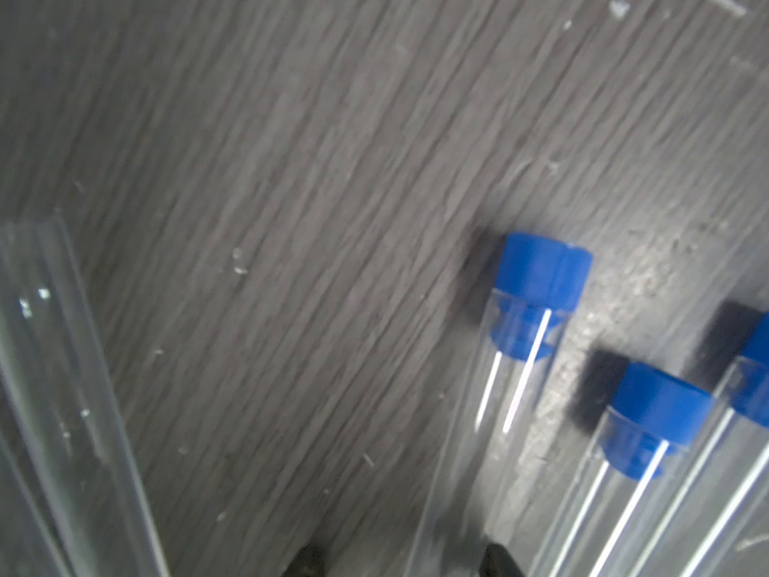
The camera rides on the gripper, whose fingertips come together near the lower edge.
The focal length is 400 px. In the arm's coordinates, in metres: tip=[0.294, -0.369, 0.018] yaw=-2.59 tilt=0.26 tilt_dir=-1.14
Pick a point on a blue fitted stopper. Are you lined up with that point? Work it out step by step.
Blue fitted stopper: at (657, 400)
Spot straight below the gripper: (387, 567)
Offset right in the image ≈ 0.051 m
Offset up in the image ≈ 0.043 m
Image right, in the arm's axes = (cos(yaw), sin(yaw)) = (cos(-2.59), sin(-2.59)) = (-0.852, -0.524)
Image up, in the arm's axes = (-sin(yaw), cos(yaw)) = (0.524, -0.852)
Move = offset right * image right + offset up * image up = 0.051 * (-0.852, -0.524) + 0.043 * (0.524, -0.852) = (-0.021, -0.063) m
New position = tip + move = (0.294, -0.369) + (-0.021, -0.063) = (0.273, -0.432) m
Distance to move = sqrt((-0.021)^2 + (-0.063)^2) = 0.066 m
Lined up (within 0.02 m)? 0.066 >= 0.02, so no
